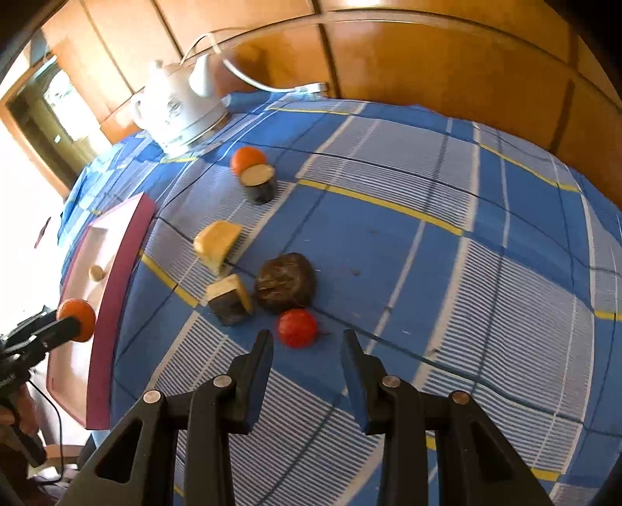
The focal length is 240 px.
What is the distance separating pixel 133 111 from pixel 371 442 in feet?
2.05

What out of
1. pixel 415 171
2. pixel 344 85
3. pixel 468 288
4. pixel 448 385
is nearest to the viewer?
pixel 448 385

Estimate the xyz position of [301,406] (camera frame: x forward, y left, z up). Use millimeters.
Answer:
(135, 3, -85)

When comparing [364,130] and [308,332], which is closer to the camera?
[308,332]

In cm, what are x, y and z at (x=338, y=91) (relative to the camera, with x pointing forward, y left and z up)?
(33.2, -5.7, 31.8)

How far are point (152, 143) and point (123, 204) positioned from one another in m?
0.28

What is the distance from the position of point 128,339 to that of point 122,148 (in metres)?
0.86

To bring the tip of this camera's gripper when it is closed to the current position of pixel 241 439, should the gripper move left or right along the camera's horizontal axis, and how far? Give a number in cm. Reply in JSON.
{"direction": "left", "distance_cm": 4.5}

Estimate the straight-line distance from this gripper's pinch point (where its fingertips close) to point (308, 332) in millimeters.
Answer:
13

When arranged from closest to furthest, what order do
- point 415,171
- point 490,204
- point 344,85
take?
point 490,204 → point 415,171 → point 344,85

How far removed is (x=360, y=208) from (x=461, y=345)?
0.451ft

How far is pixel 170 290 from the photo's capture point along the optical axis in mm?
202

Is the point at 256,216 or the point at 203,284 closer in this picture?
the point at 203,284

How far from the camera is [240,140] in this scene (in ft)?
0.98

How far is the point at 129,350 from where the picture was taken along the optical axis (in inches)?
6.34

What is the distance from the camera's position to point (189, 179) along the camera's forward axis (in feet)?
0.90

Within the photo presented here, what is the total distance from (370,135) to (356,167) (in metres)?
0.07

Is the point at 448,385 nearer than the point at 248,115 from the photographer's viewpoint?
Yes

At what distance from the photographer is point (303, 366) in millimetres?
149

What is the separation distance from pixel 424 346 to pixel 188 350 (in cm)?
17.5

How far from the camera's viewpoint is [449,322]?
139 mm

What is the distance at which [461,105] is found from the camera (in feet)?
0.77

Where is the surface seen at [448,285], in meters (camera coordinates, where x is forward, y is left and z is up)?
(0.151, -0.103, -0.010)

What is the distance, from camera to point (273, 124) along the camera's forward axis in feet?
1.01

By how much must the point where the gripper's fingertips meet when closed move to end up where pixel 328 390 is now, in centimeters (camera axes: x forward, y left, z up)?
(0.8, -1.3, -3.9)

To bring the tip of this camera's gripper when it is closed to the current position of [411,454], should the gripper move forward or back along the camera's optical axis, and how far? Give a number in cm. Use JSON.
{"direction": "back", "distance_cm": 8.4}

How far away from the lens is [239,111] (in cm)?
38.4
